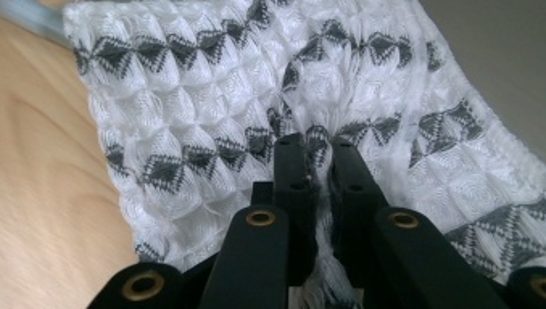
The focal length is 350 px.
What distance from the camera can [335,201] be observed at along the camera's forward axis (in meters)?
0.085

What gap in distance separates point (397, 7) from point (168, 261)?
0.122 m

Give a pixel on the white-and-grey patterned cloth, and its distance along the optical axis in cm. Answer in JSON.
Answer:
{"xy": [264, 81], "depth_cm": 11.6}

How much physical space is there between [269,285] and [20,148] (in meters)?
0.103

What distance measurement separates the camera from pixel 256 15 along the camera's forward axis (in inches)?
5.03

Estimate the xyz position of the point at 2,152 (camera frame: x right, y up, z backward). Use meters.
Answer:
(-0.087, 0.001, -0.114)

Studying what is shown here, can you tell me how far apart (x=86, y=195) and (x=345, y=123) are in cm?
8.5

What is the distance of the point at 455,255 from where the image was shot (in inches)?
2.37

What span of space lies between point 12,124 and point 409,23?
0.479ft

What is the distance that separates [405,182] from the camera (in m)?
0.106

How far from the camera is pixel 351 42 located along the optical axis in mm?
123

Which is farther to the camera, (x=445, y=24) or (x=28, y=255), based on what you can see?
(x=445, y=24)

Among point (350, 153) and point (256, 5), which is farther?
point (256, 5)

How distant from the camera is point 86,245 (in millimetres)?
104

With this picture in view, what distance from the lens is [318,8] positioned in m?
0.129

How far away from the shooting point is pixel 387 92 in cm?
12.0

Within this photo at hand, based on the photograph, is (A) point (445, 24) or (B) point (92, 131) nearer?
(B) point (92, 131)

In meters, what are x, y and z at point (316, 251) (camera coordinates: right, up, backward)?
(0.011, -0.023, -0.084)
